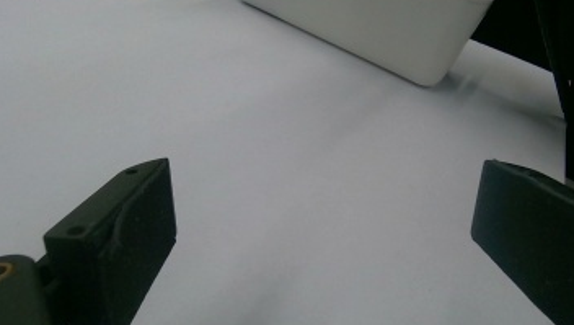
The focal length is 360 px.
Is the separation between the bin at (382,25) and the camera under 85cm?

Yep.

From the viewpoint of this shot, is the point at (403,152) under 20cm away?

Nope.

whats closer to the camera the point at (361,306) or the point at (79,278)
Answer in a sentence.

Between the point at (361,306) and the point at (79,278), the one closer to the camera is the point at (79,278).

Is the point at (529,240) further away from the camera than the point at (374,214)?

Nope.

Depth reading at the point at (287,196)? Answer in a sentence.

The distance between the lens and the point at (287,196) is 21.7cm.

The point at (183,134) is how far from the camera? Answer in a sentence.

The point at (183,134) has a depth from the camera of 23.8cm.

